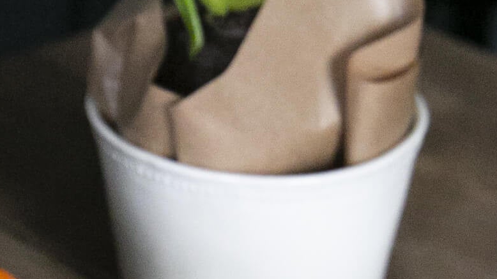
What's the spatial distance between the white plant pot @ (257,244) and the brown paper wrapping @ (277,69)?
Estimated: 6.5 cm.
Tell me how far into the scene the brown paper wrapping sits, measured from the camera.
Looks like 83.1 cm.
